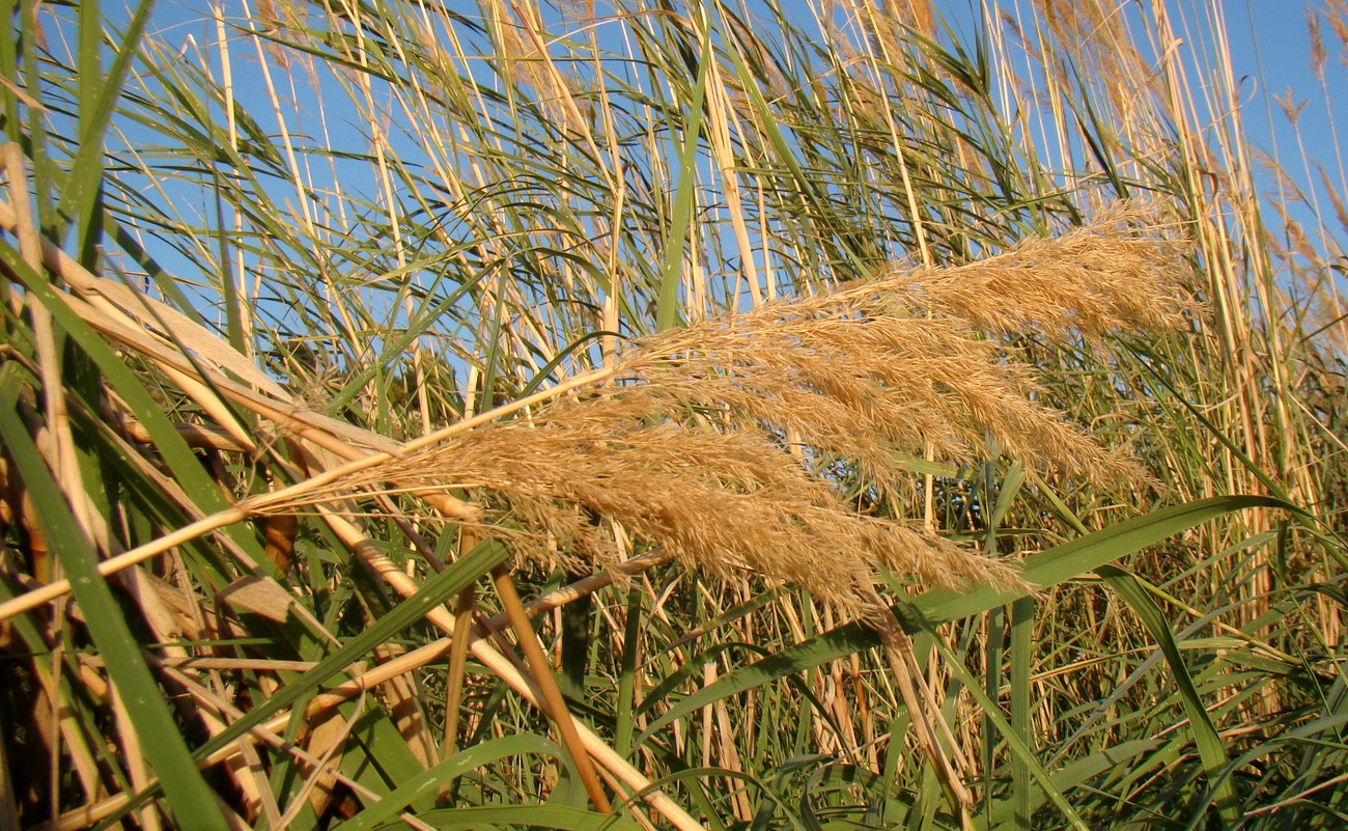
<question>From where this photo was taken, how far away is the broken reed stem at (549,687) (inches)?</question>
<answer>Looks like 20.4 inches.</answer>
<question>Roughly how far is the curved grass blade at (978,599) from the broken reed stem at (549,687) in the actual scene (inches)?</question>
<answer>It's about 8.4 inches.</answer>
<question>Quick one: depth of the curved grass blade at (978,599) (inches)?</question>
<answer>Roughly 23.0 inches from the viewpoint.</answer>
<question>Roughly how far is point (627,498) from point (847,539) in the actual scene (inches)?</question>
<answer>My estimate is 3.4 inches.</answer>
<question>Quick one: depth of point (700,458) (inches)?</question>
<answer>Somewhere near 19.2 inches.</answer>
